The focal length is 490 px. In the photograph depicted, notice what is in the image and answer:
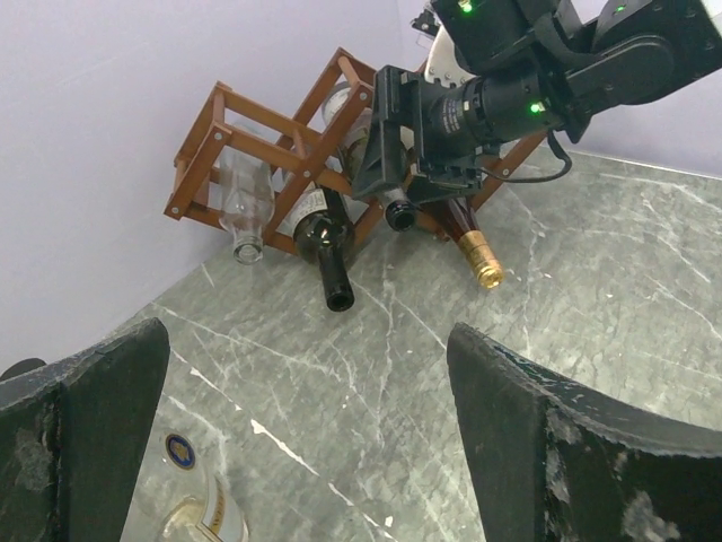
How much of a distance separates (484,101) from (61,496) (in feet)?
1.172

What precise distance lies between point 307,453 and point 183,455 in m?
0.161

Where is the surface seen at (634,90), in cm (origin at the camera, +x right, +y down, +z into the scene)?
(16.6, -11.0, 30.7)

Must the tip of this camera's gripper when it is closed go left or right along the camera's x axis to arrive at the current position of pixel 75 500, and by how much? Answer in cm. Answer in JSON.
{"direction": "left", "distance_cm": 3.9}

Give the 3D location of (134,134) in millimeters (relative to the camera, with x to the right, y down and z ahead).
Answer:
(-283, -170, 587)

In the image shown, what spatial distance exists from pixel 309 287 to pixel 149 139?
0.914 ft

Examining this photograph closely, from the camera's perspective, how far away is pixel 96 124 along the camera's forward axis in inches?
21.64

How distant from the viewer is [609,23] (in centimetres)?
30.5

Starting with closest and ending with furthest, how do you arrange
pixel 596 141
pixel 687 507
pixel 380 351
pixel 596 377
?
1. pixel 687 507
2. pixel 596 377
3. pixel 380 351
4. pixel 596 141

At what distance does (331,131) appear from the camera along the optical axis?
522 mm

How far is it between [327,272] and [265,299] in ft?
0.493

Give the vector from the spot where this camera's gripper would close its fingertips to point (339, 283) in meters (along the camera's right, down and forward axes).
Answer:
(-0.007, -0.005, 0.356)

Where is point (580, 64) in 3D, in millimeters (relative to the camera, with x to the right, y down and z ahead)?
(136, -128, 312)

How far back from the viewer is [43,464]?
80mm

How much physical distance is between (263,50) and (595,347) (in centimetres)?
56.9

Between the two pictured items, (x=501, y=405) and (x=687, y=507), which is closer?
(x=687, y=507)

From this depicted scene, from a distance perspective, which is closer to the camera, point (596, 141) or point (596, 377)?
point (596, 377)

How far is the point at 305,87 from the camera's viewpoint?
2.494 feet

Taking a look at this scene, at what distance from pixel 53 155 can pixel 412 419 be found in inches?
19.13

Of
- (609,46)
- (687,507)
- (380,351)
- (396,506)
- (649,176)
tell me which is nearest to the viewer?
(687,507)

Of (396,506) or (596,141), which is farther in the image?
(596,141)

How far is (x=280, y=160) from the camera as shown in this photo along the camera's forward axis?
21.11 inches

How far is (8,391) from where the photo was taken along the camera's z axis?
3.35 inches

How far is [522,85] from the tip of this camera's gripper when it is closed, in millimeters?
270

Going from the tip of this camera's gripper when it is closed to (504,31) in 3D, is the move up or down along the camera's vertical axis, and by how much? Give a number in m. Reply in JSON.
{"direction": "up", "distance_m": 0.173}

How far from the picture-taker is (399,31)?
0.879m

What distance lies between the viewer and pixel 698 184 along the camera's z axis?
65.0cm
